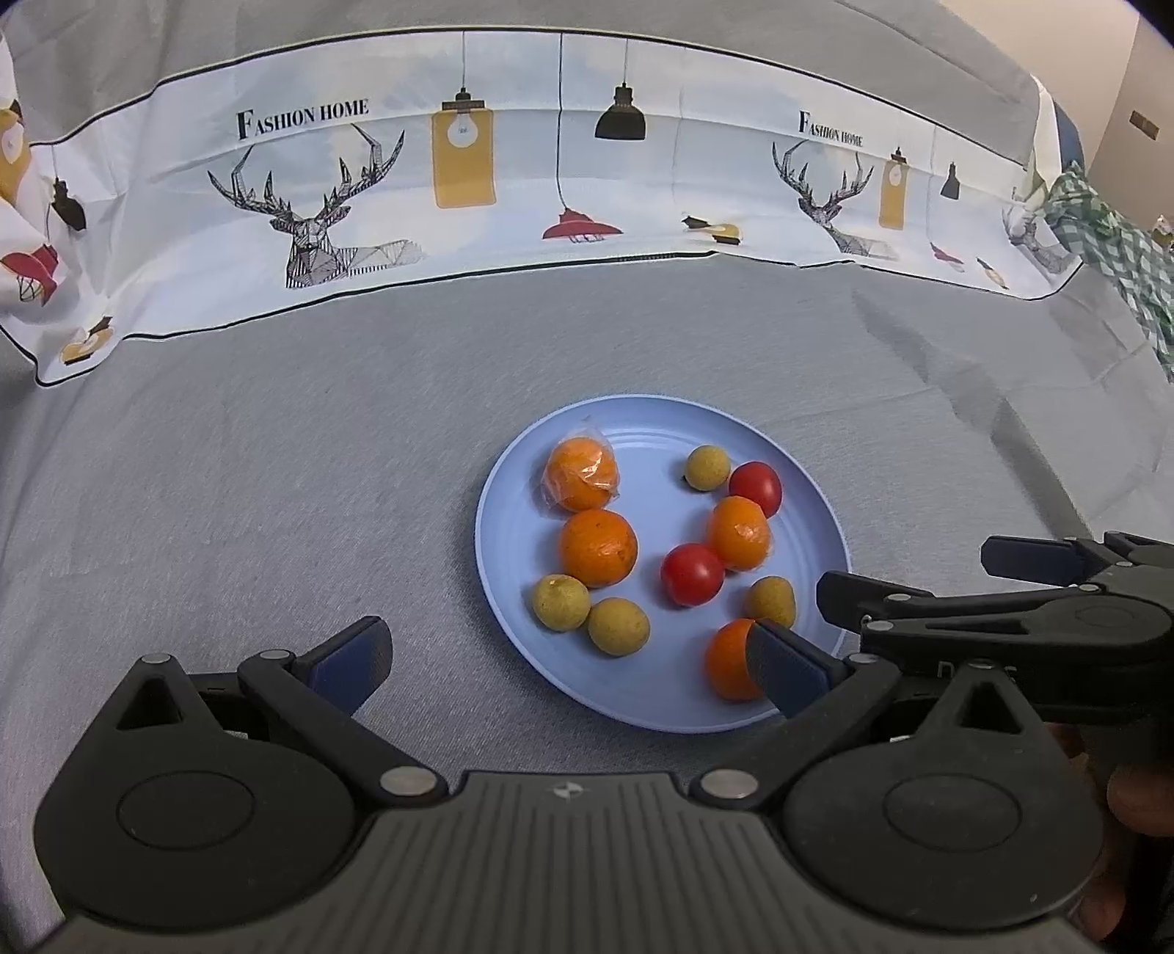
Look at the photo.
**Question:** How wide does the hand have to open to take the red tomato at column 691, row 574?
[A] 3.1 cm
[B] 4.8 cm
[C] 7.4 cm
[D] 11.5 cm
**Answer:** A

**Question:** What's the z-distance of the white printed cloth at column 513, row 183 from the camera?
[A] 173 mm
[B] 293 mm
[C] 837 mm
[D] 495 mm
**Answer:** D

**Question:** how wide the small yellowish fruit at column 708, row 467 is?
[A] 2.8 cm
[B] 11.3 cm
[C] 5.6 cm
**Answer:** A

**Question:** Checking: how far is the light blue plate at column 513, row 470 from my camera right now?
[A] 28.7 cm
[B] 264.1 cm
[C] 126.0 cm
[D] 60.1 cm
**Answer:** A

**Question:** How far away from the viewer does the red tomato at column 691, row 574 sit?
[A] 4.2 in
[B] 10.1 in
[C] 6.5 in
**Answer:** B

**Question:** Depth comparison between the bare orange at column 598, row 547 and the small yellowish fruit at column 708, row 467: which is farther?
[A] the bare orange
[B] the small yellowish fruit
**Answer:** B

